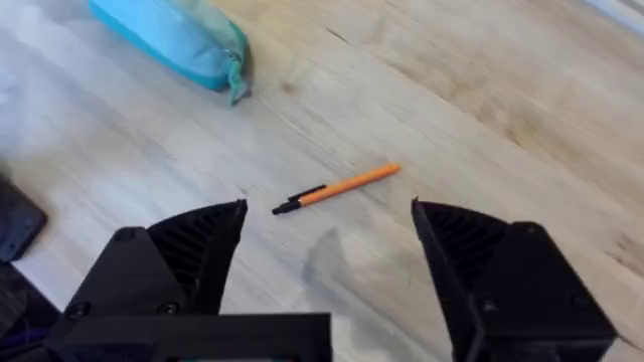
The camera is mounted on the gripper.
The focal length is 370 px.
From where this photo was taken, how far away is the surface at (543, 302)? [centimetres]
10.7 cm
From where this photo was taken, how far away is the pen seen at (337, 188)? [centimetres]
39.3 cm
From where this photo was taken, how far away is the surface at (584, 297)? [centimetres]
10.8 cm
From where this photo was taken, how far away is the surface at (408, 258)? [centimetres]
38.1 cm
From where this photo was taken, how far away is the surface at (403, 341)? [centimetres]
36.9 cm
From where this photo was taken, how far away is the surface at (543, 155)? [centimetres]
37.9 cm
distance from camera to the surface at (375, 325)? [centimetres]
37.5 cm
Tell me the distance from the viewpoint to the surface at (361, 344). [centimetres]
37.3 cm
